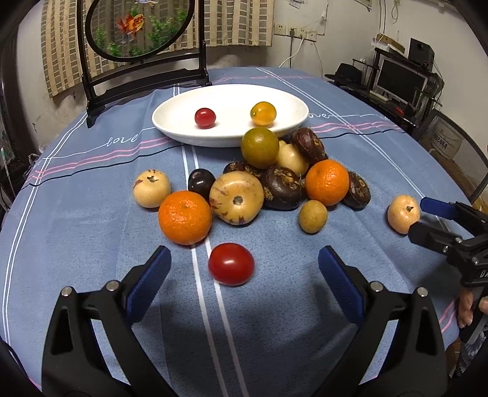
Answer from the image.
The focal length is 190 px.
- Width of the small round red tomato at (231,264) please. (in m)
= 0.032
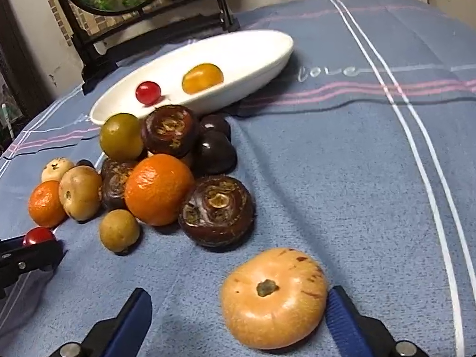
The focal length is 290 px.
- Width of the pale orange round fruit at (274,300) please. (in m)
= 0.045
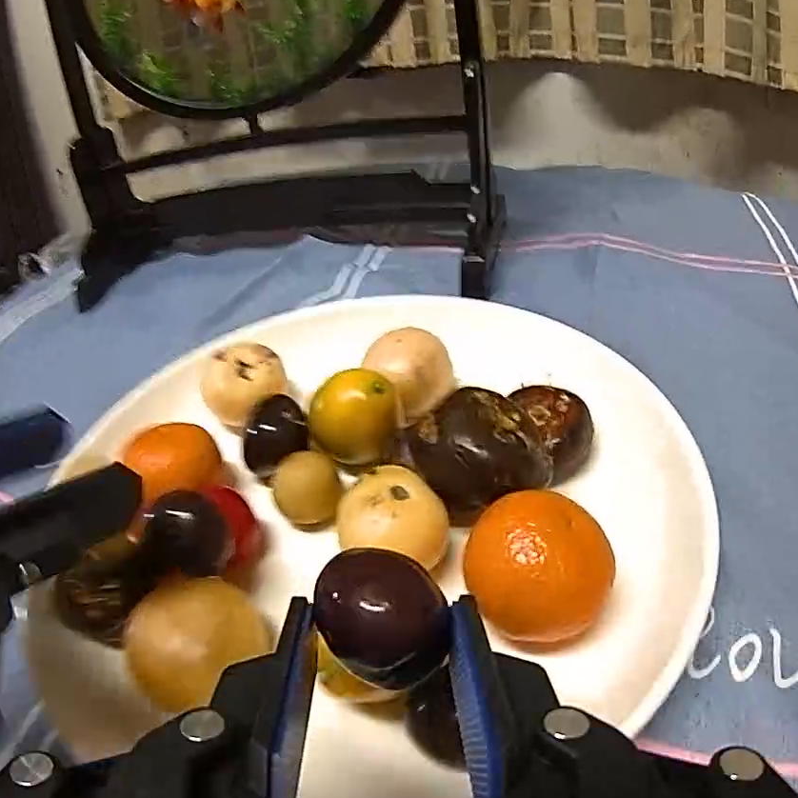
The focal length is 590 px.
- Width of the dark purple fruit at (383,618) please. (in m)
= 0.032
